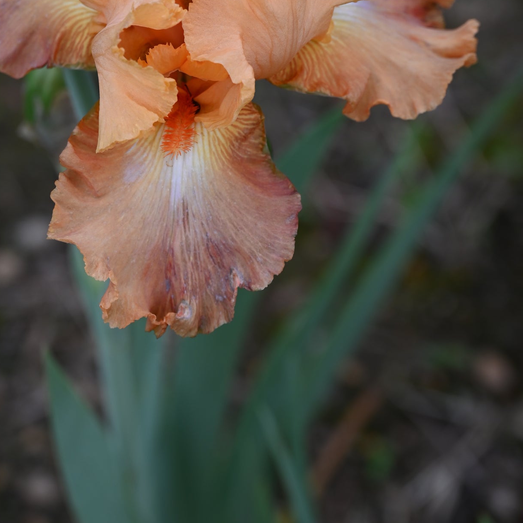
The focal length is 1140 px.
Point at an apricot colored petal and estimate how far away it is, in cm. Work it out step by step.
Position in the image: (177, 222)
Endpoints: (53, 218), (295, 226)
Size in pixels = √((295 − 53)² + (226 − 218)²) = 242 px
Physical size ≈ 6.4 cm
Distance = focal length × physical size ÷ size in pixels = 1140 × 6.4 ÷ 242 = 30.1 cm
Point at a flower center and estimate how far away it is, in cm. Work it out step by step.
Position in the image: (180, 125)
Endpoints: (173, 156), (185, 87)
Size in pixels = √((185 − 173)² + (156 − 87)²) = 70 px
Physical size ≈ 1.9 cm
Distance = focal length × physical size ÷ size in pixels = 1140 × 1.9 ÷ 70 = 30.9 cm
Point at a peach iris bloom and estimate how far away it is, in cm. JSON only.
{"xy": [200, 72], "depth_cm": 31.7}
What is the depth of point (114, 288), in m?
0.293
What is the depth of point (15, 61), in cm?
32.5
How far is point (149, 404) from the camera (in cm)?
40.5
